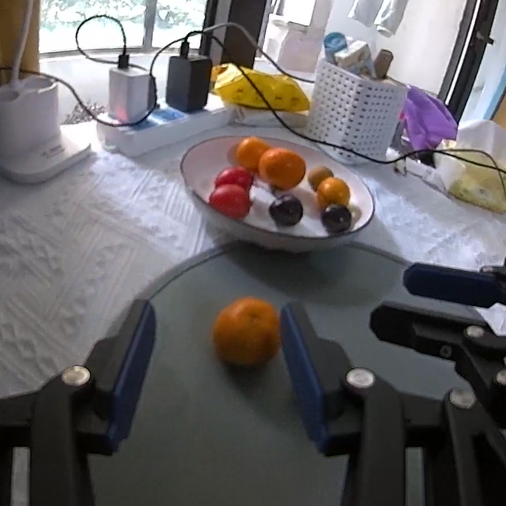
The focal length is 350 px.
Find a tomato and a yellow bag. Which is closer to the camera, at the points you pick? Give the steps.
Tomato: at (231, 198), depth ≈ 26.9 cm
Yellow bag: at (285, 95), depth ≈ 45.6 cm
Depths: 26.9 < 45.6
Answer: tomato
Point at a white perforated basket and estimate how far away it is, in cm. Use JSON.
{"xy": [355, 111], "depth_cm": 37.7}
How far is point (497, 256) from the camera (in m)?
0.309
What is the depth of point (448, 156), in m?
0.401
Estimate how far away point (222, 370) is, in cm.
18.4
